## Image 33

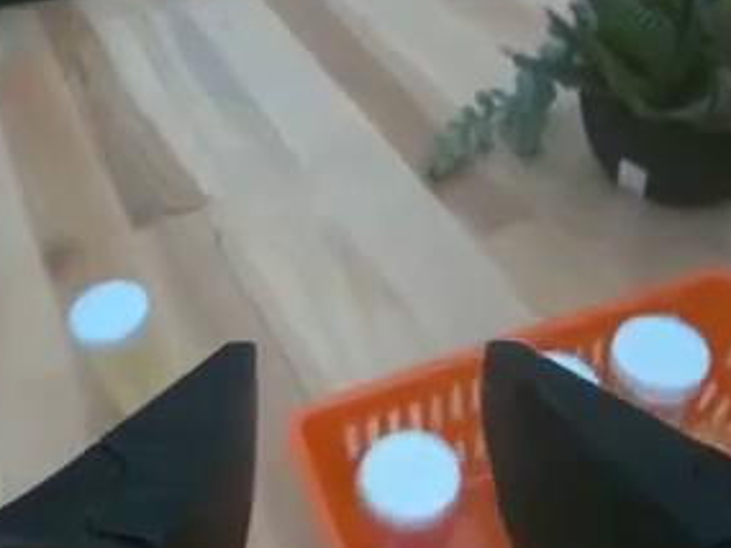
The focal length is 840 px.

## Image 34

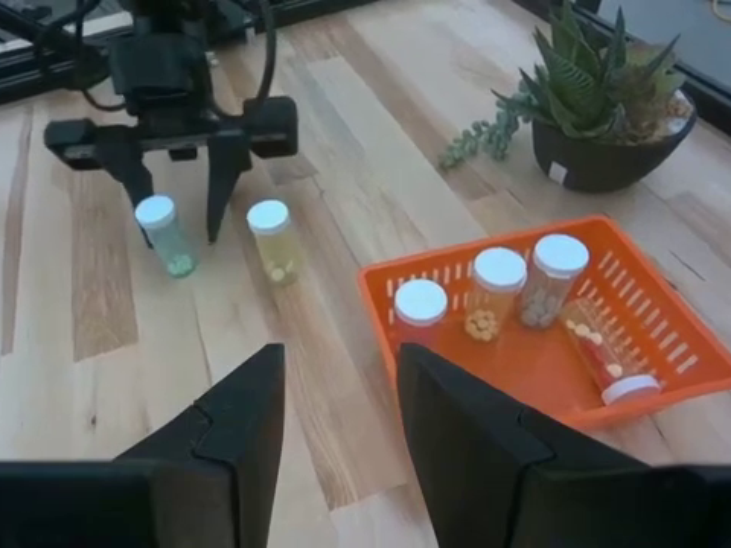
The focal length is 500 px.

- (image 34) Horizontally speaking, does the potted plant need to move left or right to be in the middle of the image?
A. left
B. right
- A
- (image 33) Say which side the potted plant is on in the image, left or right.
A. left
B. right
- B
